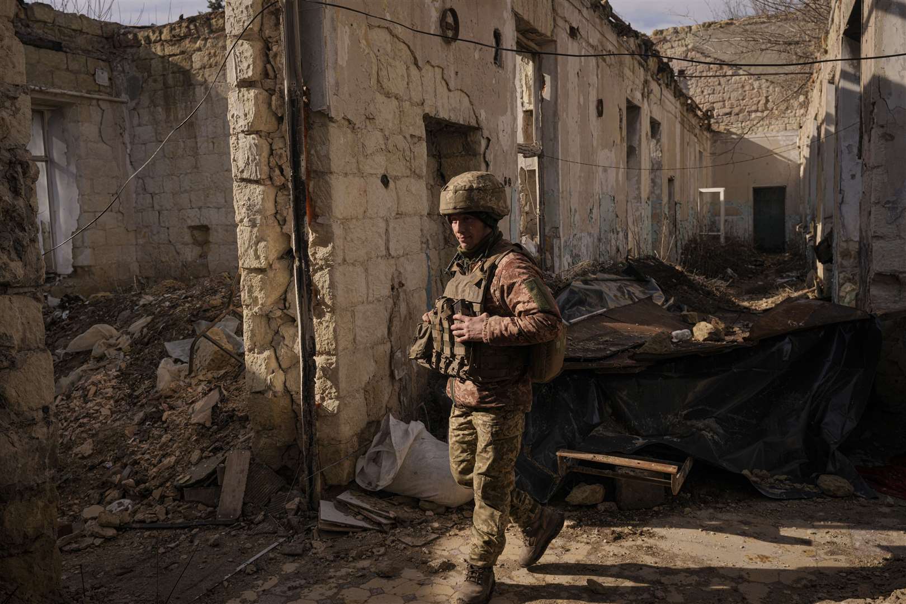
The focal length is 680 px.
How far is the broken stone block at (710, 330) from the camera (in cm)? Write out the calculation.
Edges: (692, 334), (723, 331)
Actual size ≈ 21.3 cm
Apparent size = √((723 − 692)² + (334 − 331)²) = 31 px
Distance from the camera = focal length × actual size / apparent size = 680 × 21.3 / 31 = 467.2 cm
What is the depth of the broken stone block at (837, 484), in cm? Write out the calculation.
Edges: (816, 482), (854, 490)
Actual size ≈ 21.6 cm
Apparent size = √((854 − 816)² + (490 − 482)²) = 39 px
Distance from the camera = focal length × actual size / apparent size = 680 × 21.6 / 39 = 376.6 cm
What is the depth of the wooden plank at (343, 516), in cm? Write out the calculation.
Edges: (318, 515), (378, 527)
Actual size ≈ 32.3 cm
Apparent size = √((378 − 318)² + (527 − 515)²) = 61 px
Distance from the camera = focal length × actual size / apparent size = 680 × 32.3 / 61 = 360.1 cm
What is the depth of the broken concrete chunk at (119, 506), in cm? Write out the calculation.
Edges: (105, 508), (133, 504)
Actual size ≈ 15.7 cm
Apparent size = √((133 − 105)² + (508 − 504)²) = 28 px
Distance from the camera = focal length × actual size / apparent size = 680 × 15.7 / 28 = 381.3 cm
